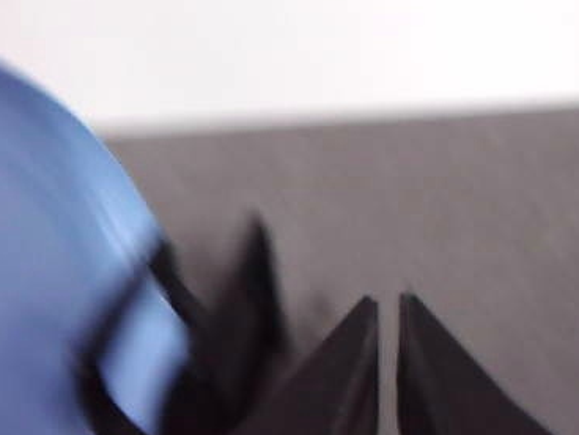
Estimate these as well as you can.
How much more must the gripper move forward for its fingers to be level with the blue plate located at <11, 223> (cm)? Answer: ~21.3 cm
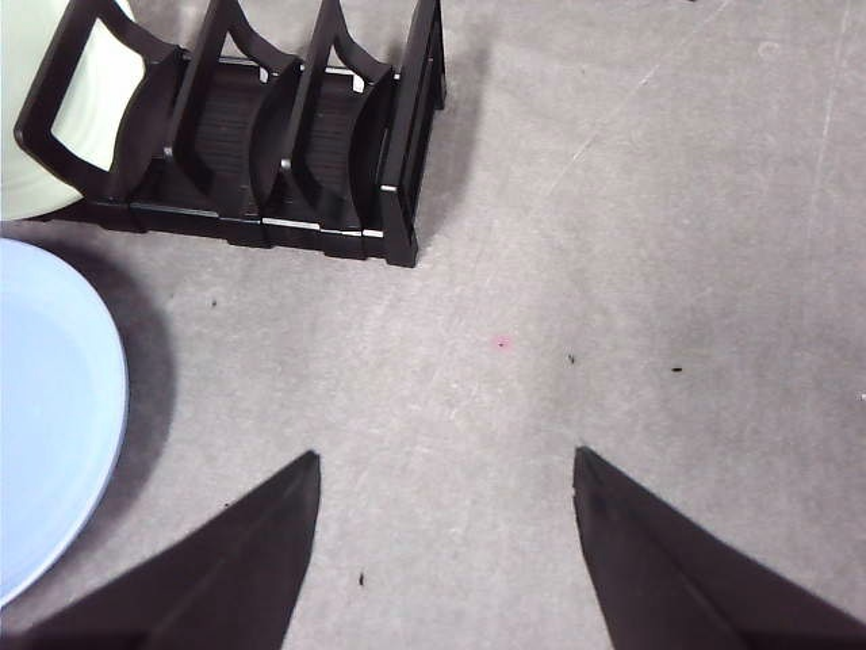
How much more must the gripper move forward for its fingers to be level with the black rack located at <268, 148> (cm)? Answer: ~23.0 cm
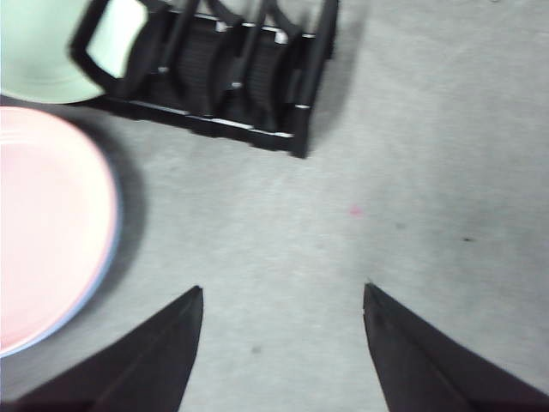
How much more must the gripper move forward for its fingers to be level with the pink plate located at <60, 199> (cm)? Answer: ~20.2 cm
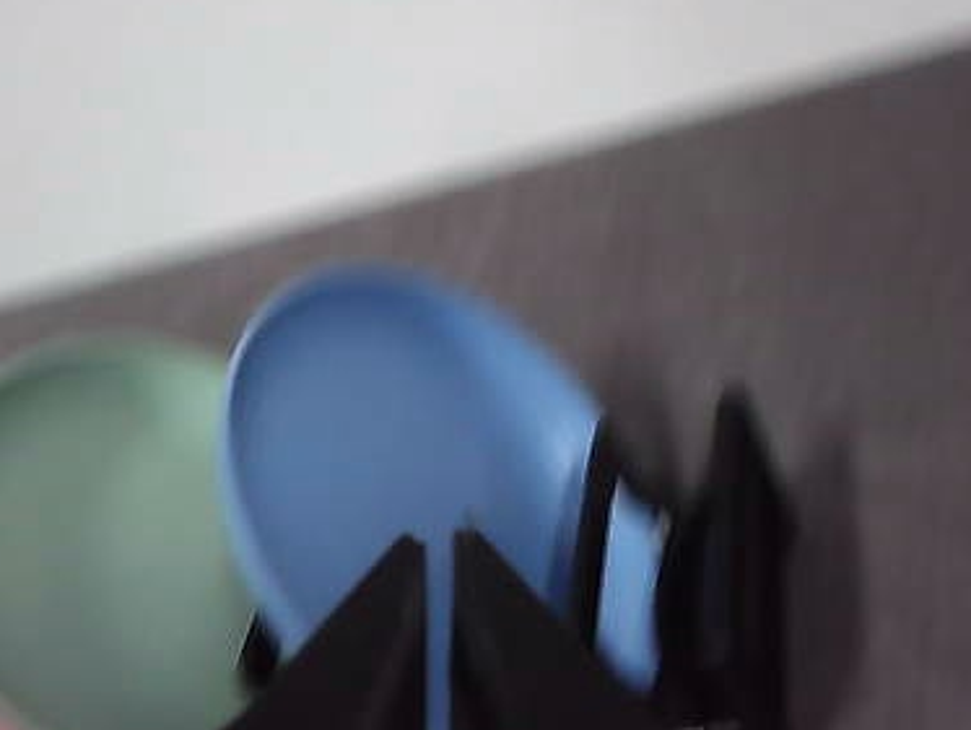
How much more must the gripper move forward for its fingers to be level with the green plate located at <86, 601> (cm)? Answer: ~28.1 cm
